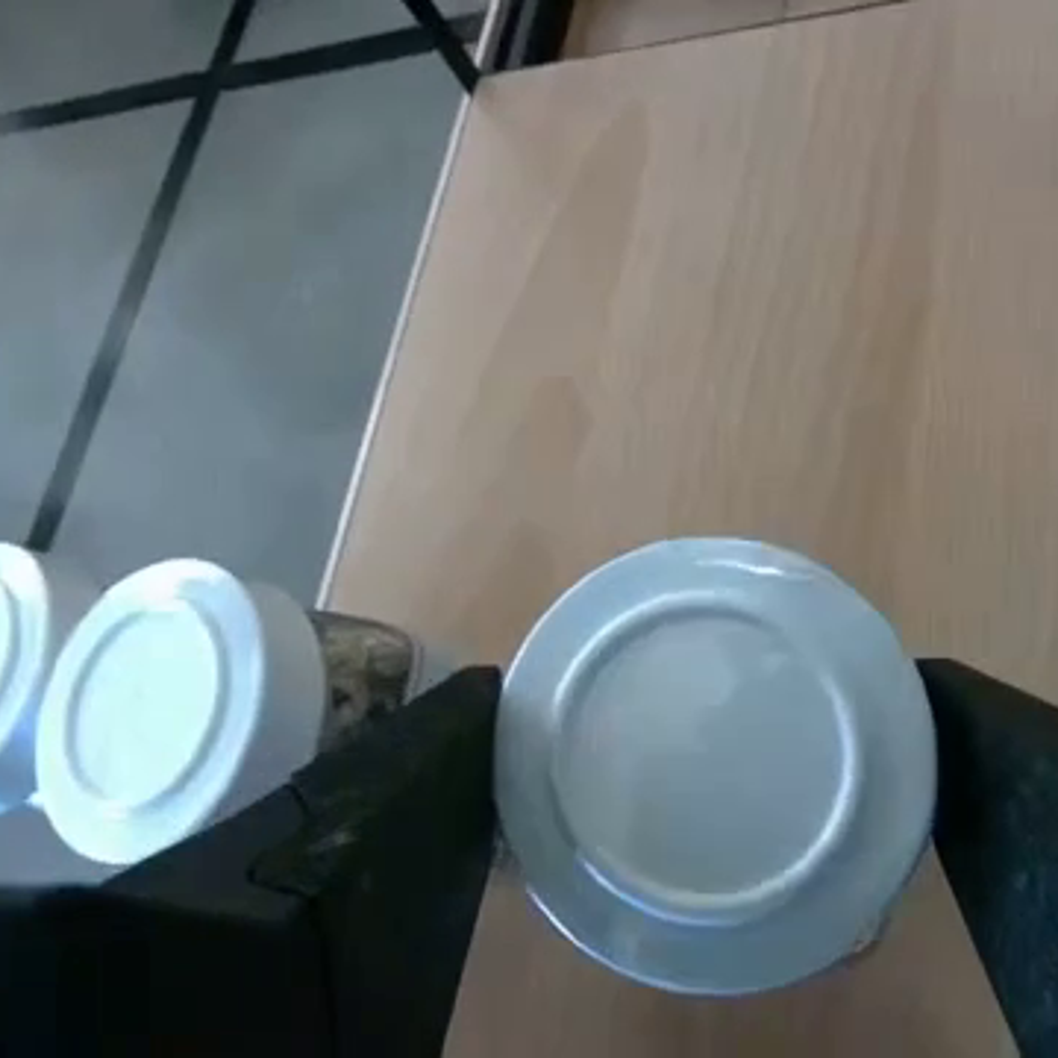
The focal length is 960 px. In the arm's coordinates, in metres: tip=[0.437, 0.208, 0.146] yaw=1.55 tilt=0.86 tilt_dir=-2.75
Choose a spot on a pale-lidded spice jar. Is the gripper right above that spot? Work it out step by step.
Pale-lidded spice jar: pixel (715, 756)
Where the gripper would land: (714, 702)
Gap right in the image ≈ 0.005 m
Gap up in the image ≈ -0.009 m
Image right, in the arm's axes = (cos(yaw), sin(yaw)) = (cos(1.55), sin(1.55)) = (0.021, 1.000)
Image up, in the arm's axes = (-sin(yaw), cos(yaw)) = (-1.000, 0.021)
Move = gap right * image right + gap up * image up = 0.005 * (0.021, 1.000) + (-0.009) * (-1.000, 0.021) = (0.009, 0.005) m
Goal = tip + move = (0.437, 0.208) + (0.009, 0.005) = (0.446, 0.213) m
Length of the move = sqrt(0.009^2 + 0.005^2) = 0.010 m
Lined up (within 0.02 m)? 0.010 < 0.02, so yes
